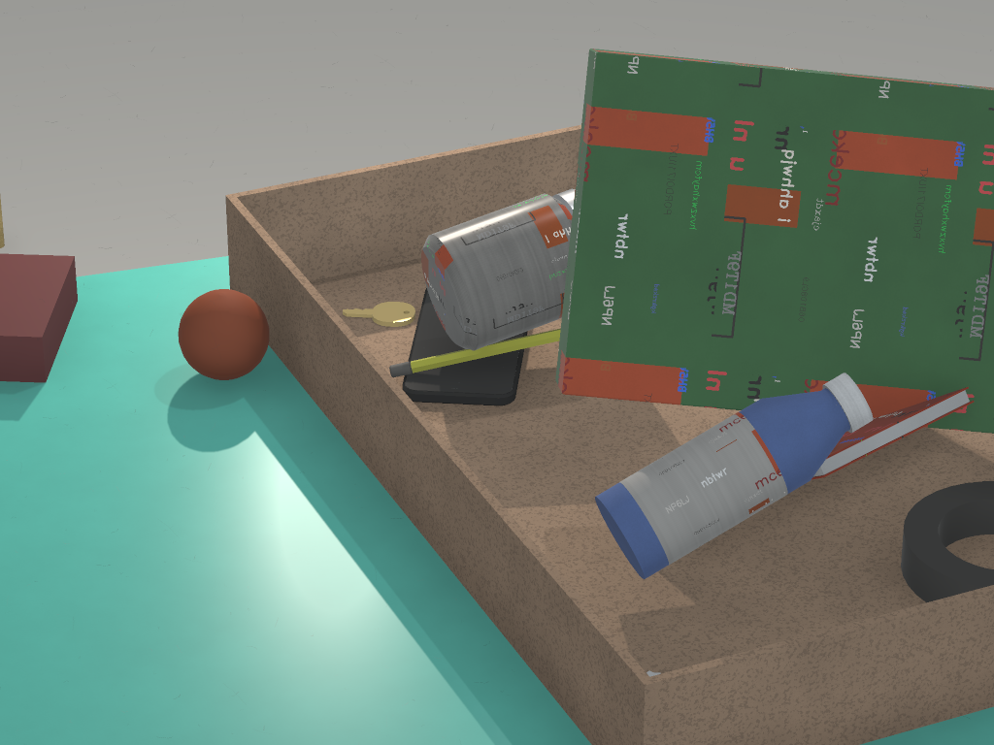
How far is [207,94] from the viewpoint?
4.068 meters

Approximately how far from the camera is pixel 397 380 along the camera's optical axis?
2.034 metres

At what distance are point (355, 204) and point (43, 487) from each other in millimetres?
324

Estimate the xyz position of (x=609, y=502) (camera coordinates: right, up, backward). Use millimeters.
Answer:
(59, -69, -1726)

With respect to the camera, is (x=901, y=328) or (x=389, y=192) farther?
(x=389, y=192)

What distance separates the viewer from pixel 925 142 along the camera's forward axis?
6.000 ft

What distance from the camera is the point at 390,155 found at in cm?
391.6

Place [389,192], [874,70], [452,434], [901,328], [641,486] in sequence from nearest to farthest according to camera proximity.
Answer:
[641,486]
[901,328]
[452,434]
[389,192]
[874,70]

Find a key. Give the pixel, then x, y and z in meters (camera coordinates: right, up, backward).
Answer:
(386, 313), at (-0.071, 0.038, -2.103)

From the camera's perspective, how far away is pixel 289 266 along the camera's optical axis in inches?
79.24

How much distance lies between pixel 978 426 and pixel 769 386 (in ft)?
0.401

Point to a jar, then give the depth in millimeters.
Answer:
[500,271], 1989 millimeters

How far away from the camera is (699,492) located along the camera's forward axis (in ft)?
5.644

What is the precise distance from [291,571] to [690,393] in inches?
9.75

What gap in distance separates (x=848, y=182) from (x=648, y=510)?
0.242 metres

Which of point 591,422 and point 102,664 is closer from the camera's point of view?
point 102,664

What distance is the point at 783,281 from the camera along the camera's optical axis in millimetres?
1836

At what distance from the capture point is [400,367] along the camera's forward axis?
2021 mm

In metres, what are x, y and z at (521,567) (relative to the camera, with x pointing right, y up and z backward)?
(0.013, -0.105, -1.747)
